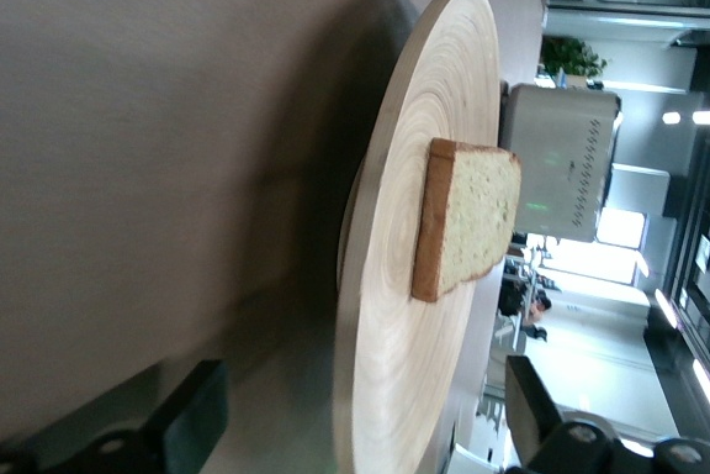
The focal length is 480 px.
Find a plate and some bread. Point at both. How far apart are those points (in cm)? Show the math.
Plate: at (403, 293), depth ≈ 28.2 cm
Bread: at (470, 219), depth ≈ 30.7 cm
Gap across the image ≈ 6.0 cm
Depth gap = 30.7 − 28.2 = 2.5 cm
Distance = √(gap across the image² + depth gap²) = √(6.0² + 2.5²) = 6.5 cm
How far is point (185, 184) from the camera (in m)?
0.13
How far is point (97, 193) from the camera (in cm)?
10.8
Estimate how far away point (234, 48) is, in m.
0.14
